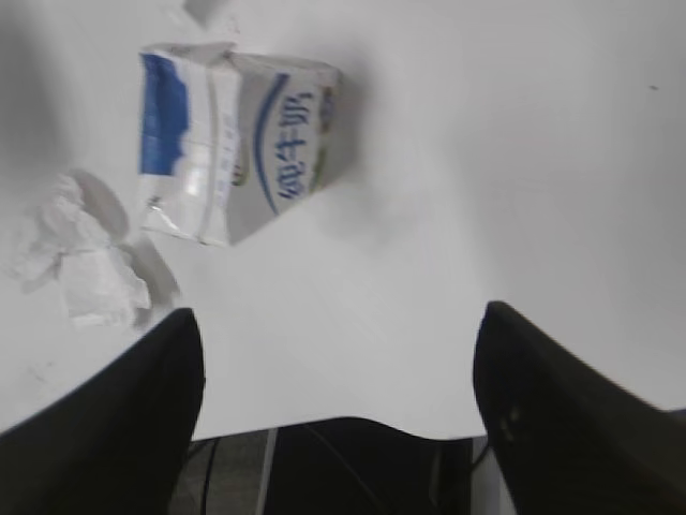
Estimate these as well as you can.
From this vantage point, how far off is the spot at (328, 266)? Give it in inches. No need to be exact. ~12 in
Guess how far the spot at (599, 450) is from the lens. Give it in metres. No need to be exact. ~0.07 m
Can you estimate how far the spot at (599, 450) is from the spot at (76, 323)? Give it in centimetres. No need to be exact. ~37 cm
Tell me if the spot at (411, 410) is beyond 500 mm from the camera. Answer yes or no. No
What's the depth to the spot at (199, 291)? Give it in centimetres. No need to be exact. ~35 cm
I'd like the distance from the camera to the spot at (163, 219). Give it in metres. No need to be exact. ~0.21 m
